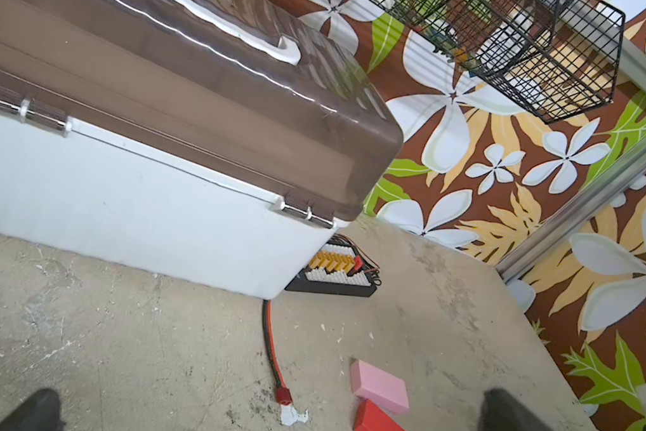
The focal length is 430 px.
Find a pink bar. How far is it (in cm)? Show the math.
Pixel: (372, 383)
Endpoints: (351, 373), (408, 402)
Size in pixels = √((408 - 351)² + (402 - 373)²) = 64 px
True size ≈ 6.7 cm
Distance from the camera = focal length × true size / size in pixels = 430 × 6.7 / 64 = 45.0 cm
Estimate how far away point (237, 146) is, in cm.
31.4
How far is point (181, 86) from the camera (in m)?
0.283
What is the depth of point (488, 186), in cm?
75.7
